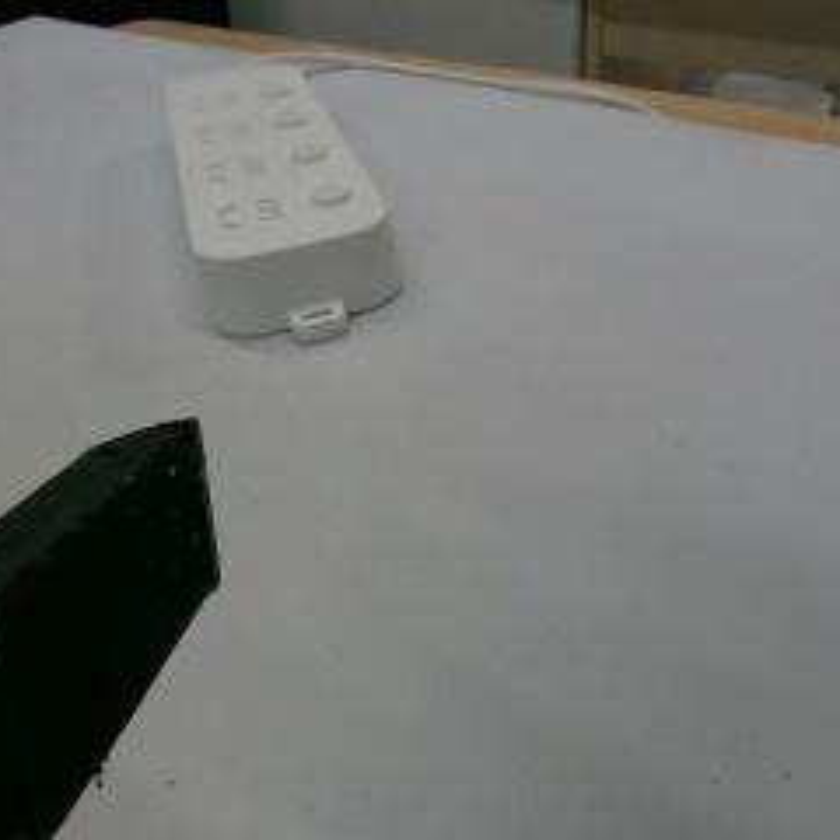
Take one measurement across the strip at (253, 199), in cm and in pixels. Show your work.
True size ≈ 6.6 cm
Opposite edges: (187, 216), (363, 171)
Size in the image = √((363 − 187)² + (216 − 171)²) = 182 px
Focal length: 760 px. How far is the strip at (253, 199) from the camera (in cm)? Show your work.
Distance from the camera = focal length × true size / size in the image = 760 × 6.6 / 182 = 27.6 cm
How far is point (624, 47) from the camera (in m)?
1.434
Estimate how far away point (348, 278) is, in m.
0.261
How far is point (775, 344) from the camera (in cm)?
24.8
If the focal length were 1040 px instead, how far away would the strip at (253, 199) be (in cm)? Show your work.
Distance from the camera = focal length × true size / size in the image = 1040 × 6.6 / 182 = 37.7 cm
